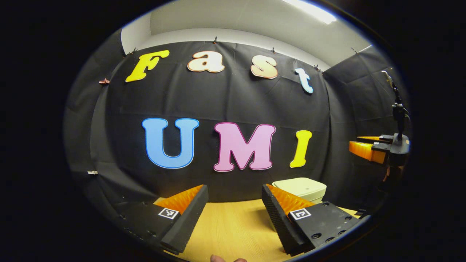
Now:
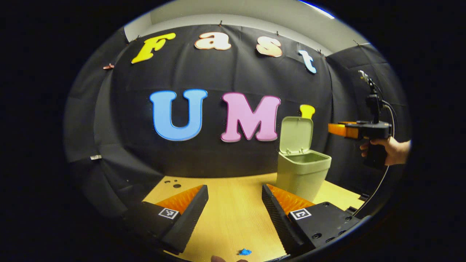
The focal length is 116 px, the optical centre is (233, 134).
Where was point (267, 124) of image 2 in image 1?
[261, 154]
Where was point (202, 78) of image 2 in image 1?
[194, 104]
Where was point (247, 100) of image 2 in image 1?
[240, 130]
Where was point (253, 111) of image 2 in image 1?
[246, 141]
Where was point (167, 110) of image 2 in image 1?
[159, 138]
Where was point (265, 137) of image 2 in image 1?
[259, 166]
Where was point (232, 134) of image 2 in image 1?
[225, 164]
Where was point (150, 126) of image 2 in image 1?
[143, 152]
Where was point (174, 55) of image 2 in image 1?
[167, 77]
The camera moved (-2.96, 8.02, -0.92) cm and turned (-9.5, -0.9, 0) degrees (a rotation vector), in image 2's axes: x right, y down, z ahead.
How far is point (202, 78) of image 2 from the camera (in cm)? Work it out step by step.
Match in image 1: (194, 104)
Lens distortion: too large to triangulate
Depth ≈ 54.4 cm
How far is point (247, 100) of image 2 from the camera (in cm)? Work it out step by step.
Match in image 1: (240, 130)
Lens distortion: too large to triangulate
Depth ≈ 61.5 cm
